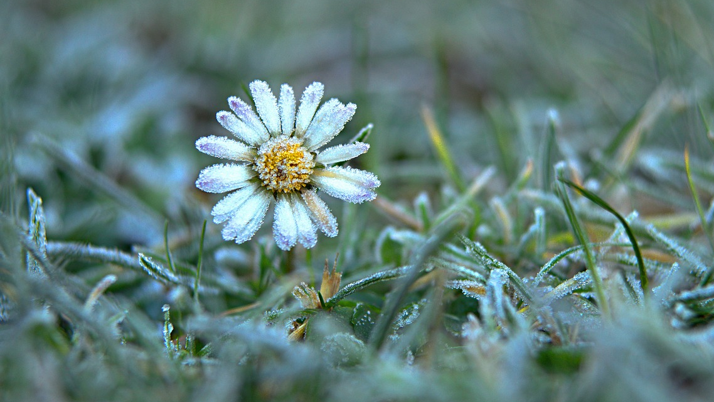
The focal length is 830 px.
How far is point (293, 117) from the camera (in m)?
0.104
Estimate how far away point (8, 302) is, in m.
0.101
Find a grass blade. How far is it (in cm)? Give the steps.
Pixel: (581, 241)
Edges: (556, 165), (608, 316)
Apparent size = √((608 - 556)² + (316 - 165)²) = 160 px
Actual size ≈ 1.9 cm
Distance = focal length × actual size / apparent size = 830 × 1.9 / 160 = 9.9 cm
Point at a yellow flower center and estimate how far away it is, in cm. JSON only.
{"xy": [284, 164], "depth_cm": 10.2}
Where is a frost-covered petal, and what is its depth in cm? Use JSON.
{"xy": [346, 183], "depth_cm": 10.2}
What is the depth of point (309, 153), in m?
0.104
